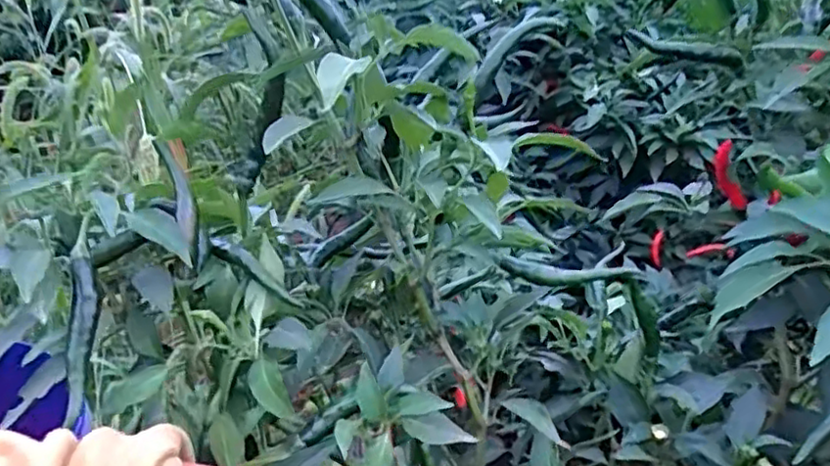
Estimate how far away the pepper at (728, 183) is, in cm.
40.6
